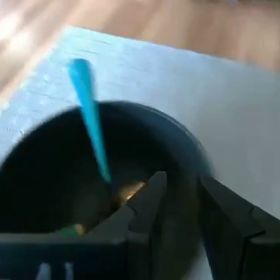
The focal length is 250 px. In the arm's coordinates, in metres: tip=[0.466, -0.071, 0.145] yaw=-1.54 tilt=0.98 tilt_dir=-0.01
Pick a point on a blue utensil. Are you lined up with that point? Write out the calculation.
Blue utensil: at (90, 117)
Going straight down, the gripper lands at: (166, 253)
Offset right in the image ~ -0.062 m
Offset up in the image ~ 0.078 m
Image right, in the arm's axes = (cos(yaw), sin(yaw)) = (cos(-1.54), sin(-1.54)) = (0.031, -1.000)
Image up, in the arm's axes = (-sin(yaw), cos(yaw)) = (1.000, 0.031)
Move = offset right * image right + offset up * image up = -0.062 * (0.031, -1.000) + 0.078 * (1.000, 0.031) = (0.076, 0.064) m
New position = tip + move = (0.466, -0.071) + (0.076, 0.064) = (0.542, -0.007) m
Distance to move = sqrt(0.076**2 + 0.064**2) = 0.099 m
Lined up (within 0.02 m)? 0.099 >= 0.02, so no
